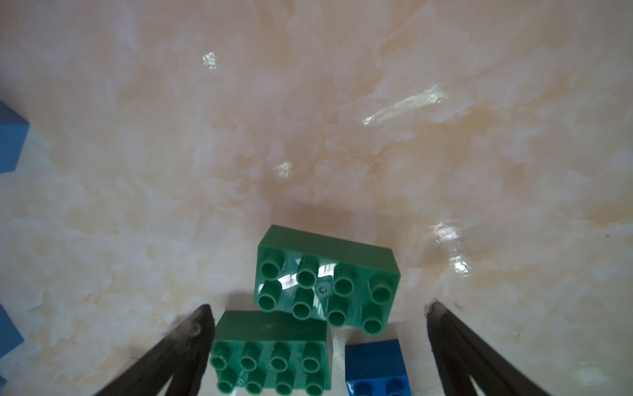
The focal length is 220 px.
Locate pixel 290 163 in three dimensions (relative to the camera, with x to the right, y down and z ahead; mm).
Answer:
(-12, -14, 107)

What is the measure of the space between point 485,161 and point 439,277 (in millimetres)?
57

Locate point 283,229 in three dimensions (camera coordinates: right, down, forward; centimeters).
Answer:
(-1.6, 1.7, 11.5)

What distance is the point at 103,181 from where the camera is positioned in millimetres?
120

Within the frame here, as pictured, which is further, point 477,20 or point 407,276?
point 407,276

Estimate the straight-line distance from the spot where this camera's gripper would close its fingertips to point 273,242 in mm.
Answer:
37

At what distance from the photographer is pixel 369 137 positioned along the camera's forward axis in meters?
0.100

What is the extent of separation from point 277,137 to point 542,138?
0.115m

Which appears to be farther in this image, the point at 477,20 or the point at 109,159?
the point at 109,159

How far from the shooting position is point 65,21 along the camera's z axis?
0.327 feet

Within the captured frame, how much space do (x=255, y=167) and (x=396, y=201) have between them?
0.231ft

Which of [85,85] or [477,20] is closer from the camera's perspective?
[477,20]

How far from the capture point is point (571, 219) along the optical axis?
0.331ft

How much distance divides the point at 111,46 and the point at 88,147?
0.163ft

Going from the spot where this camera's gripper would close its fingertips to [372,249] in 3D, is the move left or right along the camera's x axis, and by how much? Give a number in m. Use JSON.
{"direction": "right", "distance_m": 0.028}

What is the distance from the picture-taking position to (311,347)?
4.35 inches

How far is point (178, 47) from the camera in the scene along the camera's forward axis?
3.88 inches

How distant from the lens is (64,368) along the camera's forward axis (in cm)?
16.4

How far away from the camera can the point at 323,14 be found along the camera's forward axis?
3.53 inches

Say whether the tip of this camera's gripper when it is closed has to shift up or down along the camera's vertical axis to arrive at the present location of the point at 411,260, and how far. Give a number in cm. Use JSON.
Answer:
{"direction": "up", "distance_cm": 1.9}

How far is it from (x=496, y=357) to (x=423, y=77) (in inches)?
3.76

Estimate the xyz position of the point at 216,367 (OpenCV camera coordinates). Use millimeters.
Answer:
(-51, 83, 114)

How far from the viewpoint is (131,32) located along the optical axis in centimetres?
9.9

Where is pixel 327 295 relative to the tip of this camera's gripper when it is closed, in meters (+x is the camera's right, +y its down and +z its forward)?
(0.005, -0.007, 0.007)

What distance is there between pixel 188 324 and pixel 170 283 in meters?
0.063
